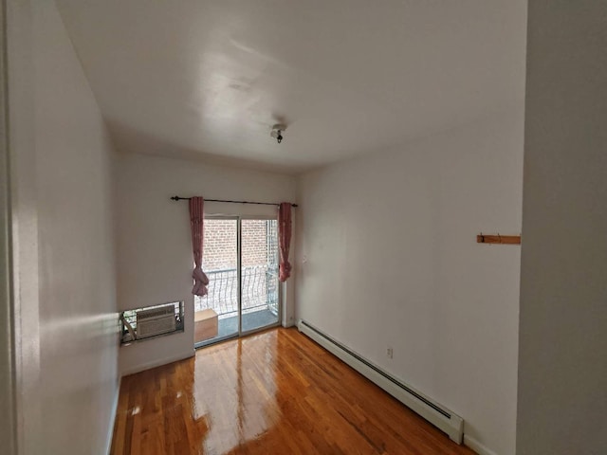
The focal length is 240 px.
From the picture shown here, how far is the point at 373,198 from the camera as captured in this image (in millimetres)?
2695

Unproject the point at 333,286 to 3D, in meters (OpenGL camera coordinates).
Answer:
(0.41, -0.81, -3.29)

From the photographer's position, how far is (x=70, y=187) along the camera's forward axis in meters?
1.03

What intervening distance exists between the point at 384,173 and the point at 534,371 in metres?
2.30

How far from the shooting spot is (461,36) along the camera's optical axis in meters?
1.02

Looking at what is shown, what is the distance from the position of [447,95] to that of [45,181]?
1.98 metres

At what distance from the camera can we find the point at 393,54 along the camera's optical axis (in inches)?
44.8

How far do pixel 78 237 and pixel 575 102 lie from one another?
1.73 metres

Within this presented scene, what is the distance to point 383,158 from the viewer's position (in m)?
2.57

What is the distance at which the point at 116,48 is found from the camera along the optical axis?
112 cm

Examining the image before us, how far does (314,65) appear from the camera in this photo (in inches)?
48.4

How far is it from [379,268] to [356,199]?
33.9 inches

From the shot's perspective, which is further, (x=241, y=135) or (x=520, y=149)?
(x=241, y=135)

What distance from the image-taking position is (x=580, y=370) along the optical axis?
0.41m

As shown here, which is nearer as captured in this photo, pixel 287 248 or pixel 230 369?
pixel 230 369

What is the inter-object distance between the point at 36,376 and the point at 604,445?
42.8 inches

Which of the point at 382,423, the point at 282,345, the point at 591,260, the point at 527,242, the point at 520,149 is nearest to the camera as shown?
the point at 591,260

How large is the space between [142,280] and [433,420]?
10.8ft

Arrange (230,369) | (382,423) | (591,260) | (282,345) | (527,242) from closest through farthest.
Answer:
(591,260) → (527,242) → (382,423) → (230,369) → (282,345)

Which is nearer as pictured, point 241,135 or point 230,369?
point 241,135

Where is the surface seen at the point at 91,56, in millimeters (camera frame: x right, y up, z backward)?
(-1032, 834, -1170)

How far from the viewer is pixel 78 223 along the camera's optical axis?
1.15 m

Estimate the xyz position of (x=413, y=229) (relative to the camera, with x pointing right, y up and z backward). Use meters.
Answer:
(1.06, -0.02, -2.29)
